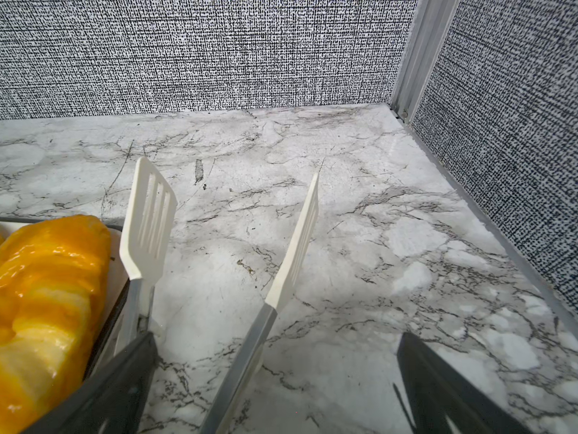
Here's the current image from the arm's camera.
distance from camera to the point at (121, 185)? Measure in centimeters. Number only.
27
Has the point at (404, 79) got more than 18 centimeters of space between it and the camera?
Yes.
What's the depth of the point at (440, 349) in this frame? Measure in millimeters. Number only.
172
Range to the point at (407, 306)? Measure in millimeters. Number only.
191
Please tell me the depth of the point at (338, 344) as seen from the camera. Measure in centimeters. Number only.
17
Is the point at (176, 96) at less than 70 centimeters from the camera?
Yes.
